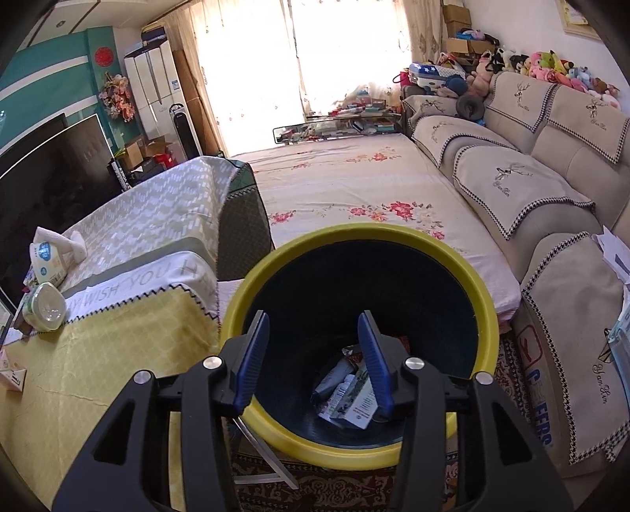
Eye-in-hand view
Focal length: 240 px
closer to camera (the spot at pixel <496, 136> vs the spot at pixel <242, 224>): The spot at pixel <242, 224>.
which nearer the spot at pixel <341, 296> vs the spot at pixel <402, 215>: The spot at pixel <341, 296>.
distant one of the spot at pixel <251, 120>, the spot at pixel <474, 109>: The spot at pixel <251, 120>.
